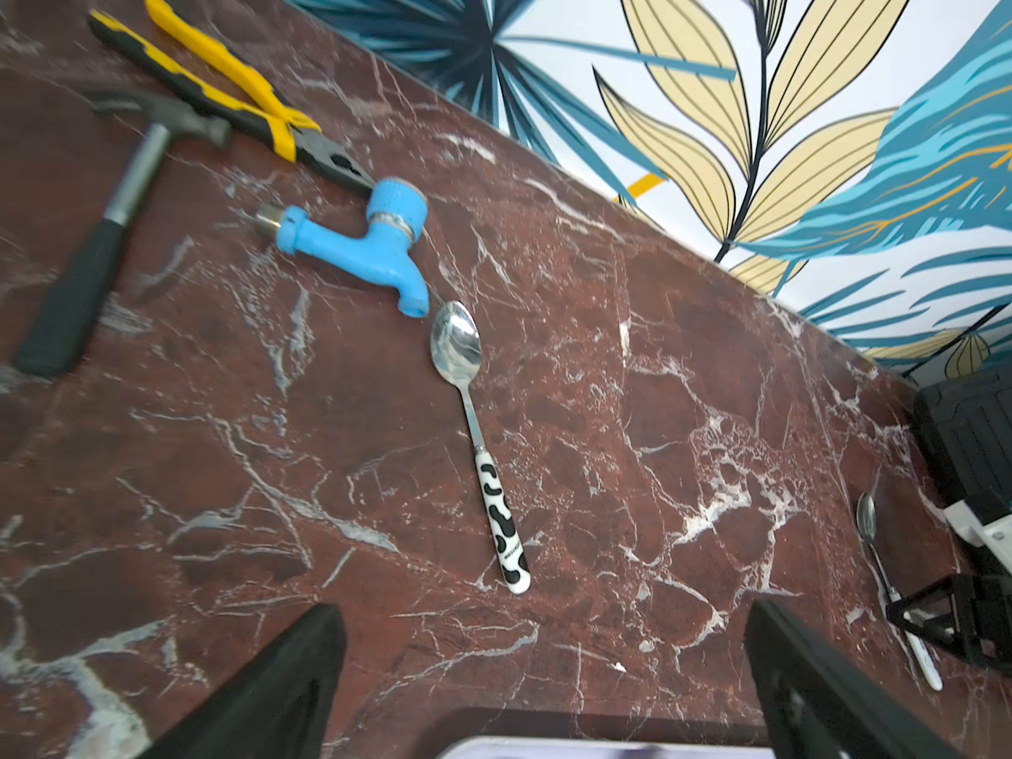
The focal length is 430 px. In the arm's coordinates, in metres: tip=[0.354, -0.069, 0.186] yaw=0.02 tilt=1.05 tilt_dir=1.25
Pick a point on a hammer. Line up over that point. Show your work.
Hammer: pixel (103, 229)
Where the gripper would land: (380, 619)
Error right in the picture ≈ -0.171 m
Error up in the picture ≈ 0.168 m
Picture right, in the arm's axes = (cos(yaw), sin(yaw)) = (cos(0.02), sin(0.02)) = (1.000, 0.020)
Picture up, in the arm's axes = (-sin(yaw), cos(yaw)) = (-0.020, 1.000)
Move = error right × picture right + error up × picture up = -0.171 × (1.000, 0.020) + 0.168 × (-0.020, 1.000) = (-0.174, 0.165) m
New position = tip + move = (0.354, -0.069) + (-0.174, 0.165) = (0.180, 0.096) m
Length of the move = √((-0.174)² + 0.165²) = 0.240 m
Lined up before the move (within 0.02 m)? 0.240 ≥ 0.02, so no
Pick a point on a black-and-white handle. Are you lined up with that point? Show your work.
Black-and-white handle: pixel (502, 522)
Where the gripper would land: (380, 619)
Error right in the picture ≈ 0.061 m
Error up in the picture ≈ 0.050 m
Picture right, in the arm's axes = (cos(yaw), sin(yaw)) = (cos(0.02), sin(0.02)) = (1.000, 0.020)
Picture up, in the arm's axes = (-sin(yaw), cos(yaw)) = (-0.020, 1.000)
Move = error right × picture right + error up × picture up = 0.061 × (1.000, 0.020) + 0.050 × (-0.020, 1.000) = (0.060, 0.051) m
New position = tip + move = (0.354, -0.069) + (0.060, 0.051) = (0.414, -0.018) m
Length of the move = √(0.060² + 0.051²) = 0.079 m
Lined up (within 0.02 m)? 0.079 ≥ 0.02, so no
